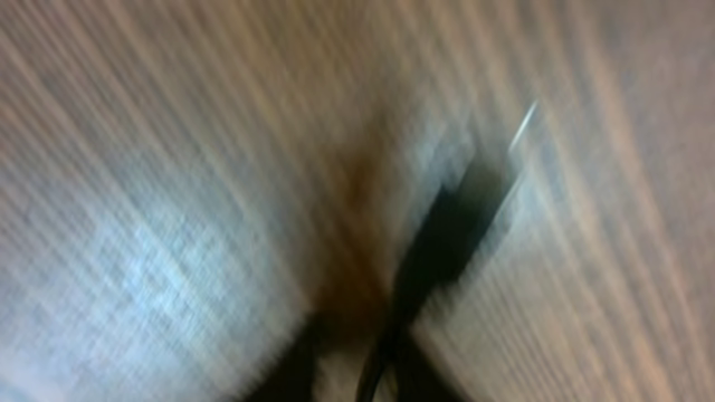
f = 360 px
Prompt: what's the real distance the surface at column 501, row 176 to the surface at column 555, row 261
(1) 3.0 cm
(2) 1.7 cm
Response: (1)

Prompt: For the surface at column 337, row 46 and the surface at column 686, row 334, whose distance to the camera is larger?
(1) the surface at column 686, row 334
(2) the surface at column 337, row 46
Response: (1)

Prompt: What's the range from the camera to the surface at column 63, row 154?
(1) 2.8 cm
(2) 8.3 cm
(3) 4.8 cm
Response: (2)

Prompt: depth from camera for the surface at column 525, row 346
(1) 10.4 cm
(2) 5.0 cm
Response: (1)

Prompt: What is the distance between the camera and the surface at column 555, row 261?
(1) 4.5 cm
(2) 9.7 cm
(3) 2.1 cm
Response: (2)

